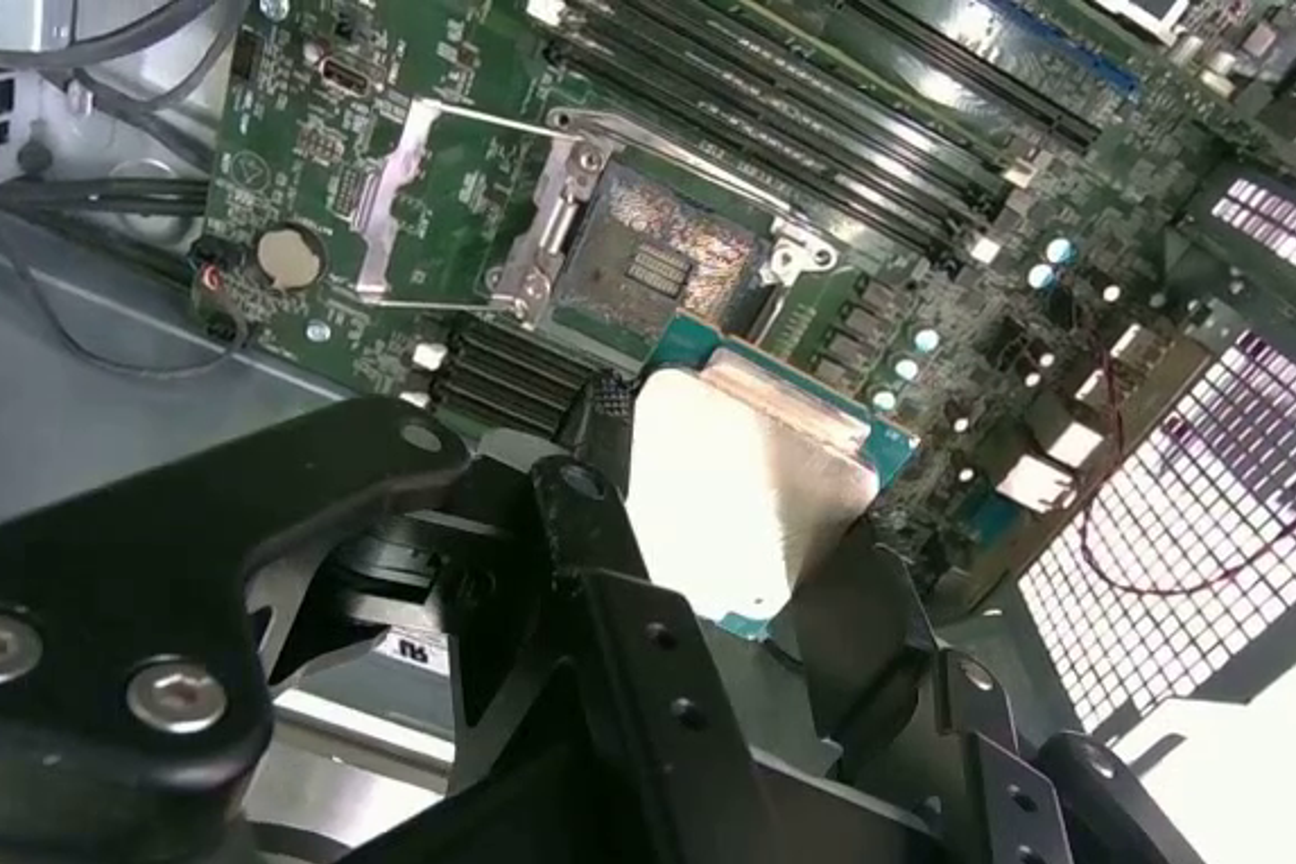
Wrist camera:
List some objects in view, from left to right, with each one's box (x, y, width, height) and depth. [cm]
black cable: [9, 206, 183, 84], 31.7 cm
black cable: [41, 70, 172, 104], 29.6 cm
black cable: [72, 0, 179, 113], 28.3 cm
black memory slot: [563, 32, 391, 219], 26.6 cm
black memory slot: [627, 0, 379, 215], 26.6 cm
black memory slot: [846, 0, 253, 149], 25.5 cm

